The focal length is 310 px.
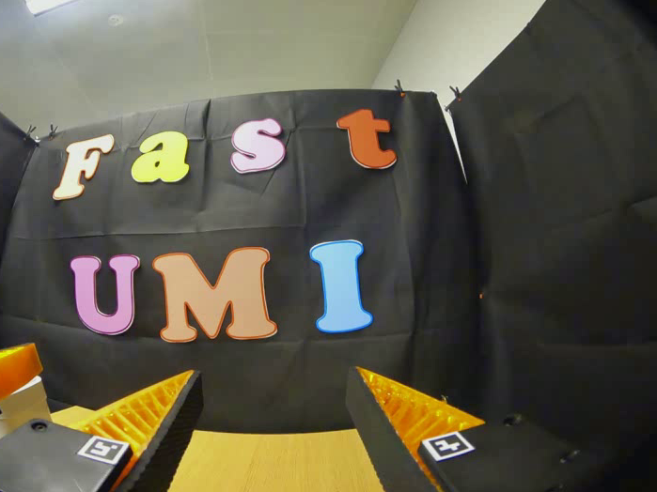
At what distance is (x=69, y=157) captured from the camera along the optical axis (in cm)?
94.1

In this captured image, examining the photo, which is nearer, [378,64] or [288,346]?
[288,346]

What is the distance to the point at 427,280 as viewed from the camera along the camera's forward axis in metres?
0.873

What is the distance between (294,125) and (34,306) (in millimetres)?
1228

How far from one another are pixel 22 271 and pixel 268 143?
3.704 ft

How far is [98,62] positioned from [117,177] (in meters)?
1.802

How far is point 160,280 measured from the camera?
808 mm

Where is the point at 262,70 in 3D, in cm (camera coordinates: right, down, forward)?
(-44.1, -162.7, 211.5)

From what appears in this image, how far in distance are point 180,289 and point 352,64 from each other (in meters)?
2.344

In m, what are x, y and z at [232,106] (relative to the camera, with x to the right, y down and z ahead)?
(-0.339, -0.621, 1.049)

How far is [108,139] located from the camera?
3.221 feet

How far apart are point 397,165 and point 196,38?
6.217ft

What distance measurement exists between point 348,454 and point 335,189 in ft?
2.786

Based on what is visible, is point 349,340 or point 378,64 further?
point 378,64

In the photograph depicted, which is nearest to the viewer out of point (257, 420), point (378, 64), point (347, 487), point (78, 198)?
point (347, 487)

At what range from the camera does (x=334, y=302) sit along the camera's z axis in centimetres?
83.0

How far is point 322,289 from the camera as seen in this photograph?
0.840 metres

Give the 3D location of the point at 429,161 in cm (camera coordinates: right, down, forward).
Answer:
(35.3, -32.4, 98.6)

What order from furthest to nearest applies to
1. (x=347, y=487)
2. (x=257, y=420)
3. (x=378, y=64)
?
(x=378, y=64)
(x=257, y=420)
(x=347, y=487)

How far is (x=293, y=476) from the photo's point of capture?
19.68 inches

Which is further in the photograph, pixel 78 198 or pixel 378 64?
pixel 378 64

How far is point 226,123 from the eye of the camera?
1.018 meters

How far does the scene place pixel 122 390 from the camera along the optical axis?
0.687 meters
